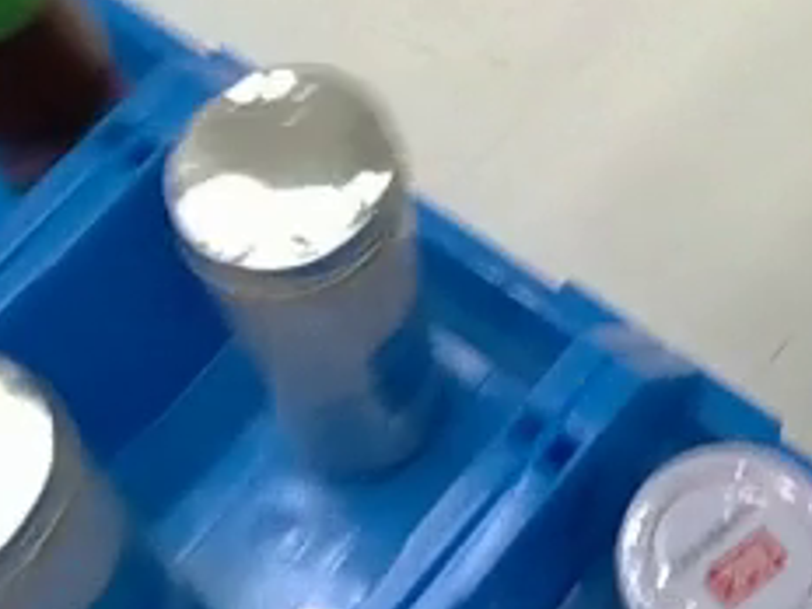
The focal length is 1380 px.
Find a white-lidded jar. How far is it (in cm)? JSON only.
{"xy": [285, 176], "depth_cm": 34.2}
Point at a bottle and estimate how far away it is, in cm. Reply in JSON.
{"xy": [22, 50], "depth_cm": 39.2}
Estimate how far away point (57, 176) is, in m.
0.393
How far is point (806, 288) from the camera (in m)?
0.496
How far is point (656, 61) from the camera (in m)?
0.531
